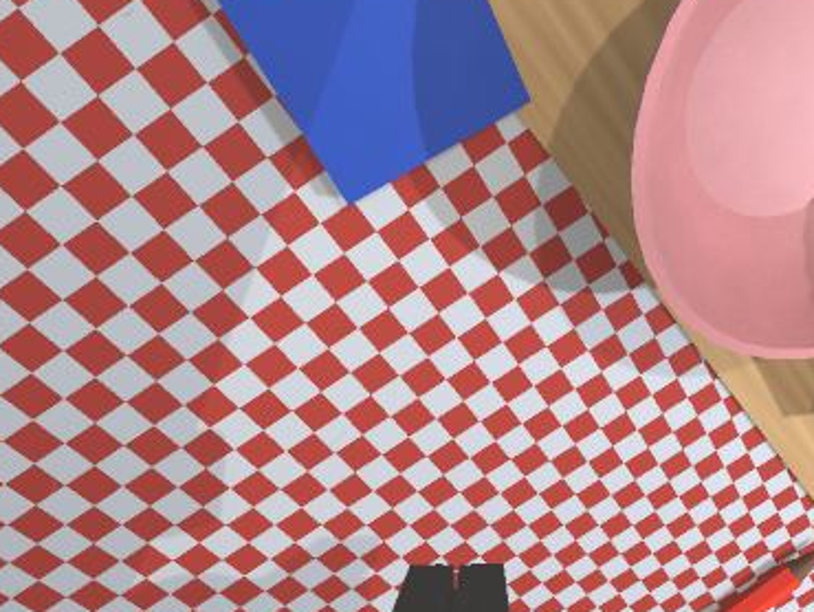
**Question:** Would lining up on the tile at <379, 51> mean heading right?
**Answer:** No.

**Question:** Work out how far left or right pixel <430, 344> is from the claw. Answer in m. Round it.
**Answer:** 0.01 m to the left.

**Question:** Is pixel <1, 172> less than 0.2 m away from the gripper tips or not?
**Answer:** Yes.

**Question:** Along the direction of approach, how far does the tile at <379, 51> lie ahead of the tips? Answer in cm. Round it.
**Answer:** Around 3 cm.

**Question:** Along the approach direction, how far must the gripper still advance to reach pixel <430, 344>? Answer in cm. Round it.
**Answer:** Around 6 cm.

